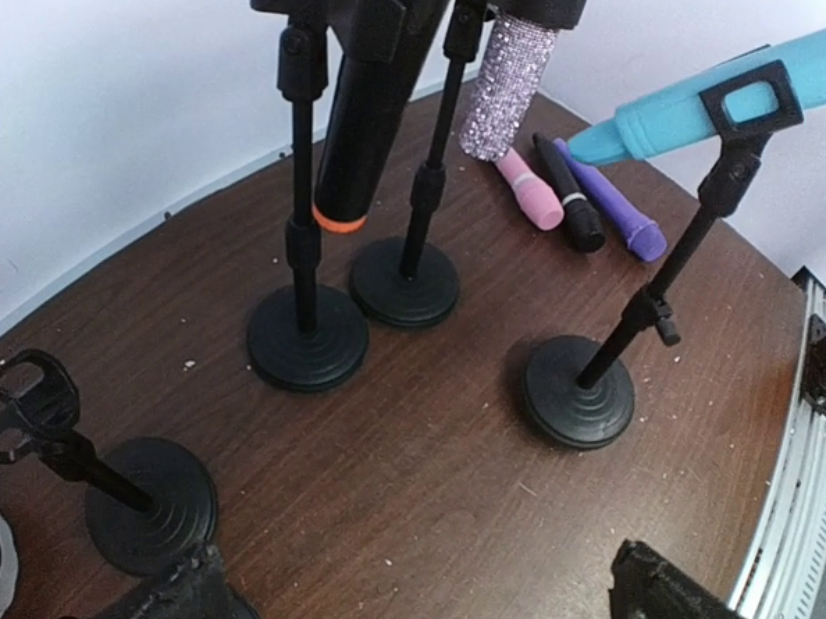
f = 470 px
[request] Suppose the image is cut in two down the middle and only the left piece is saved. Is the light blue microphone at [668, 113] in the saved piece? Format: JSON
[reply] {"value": "no"}
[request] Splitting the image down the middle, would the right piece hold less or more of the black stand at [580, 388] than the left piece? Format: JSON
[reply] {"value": "more"}
